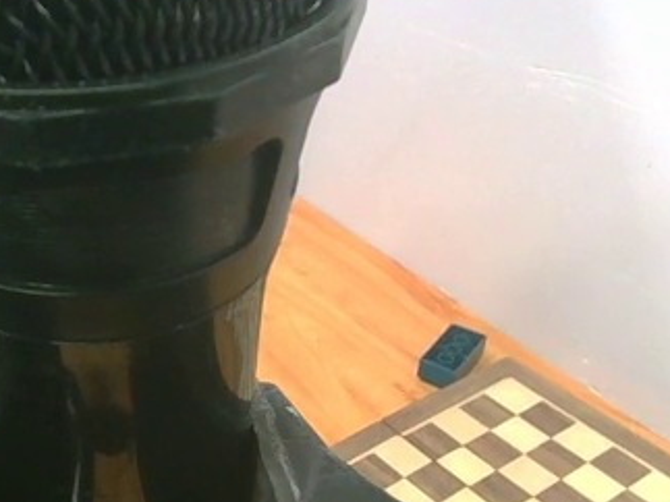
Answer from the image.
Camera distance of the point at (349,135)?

approximately 0.946 m

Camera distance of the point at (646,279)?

approximately 0.717 m

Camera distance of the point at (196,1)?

approximately 0.073 m

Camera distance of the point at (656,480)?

approximately 0.664 m

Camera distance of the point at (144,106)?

approximately 0.073 m

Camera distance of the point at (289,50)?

approximately 0.079 m

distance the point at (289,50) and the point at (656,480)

approximately 0.649 m

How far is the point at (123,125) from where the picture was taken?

approximately 0.072 m

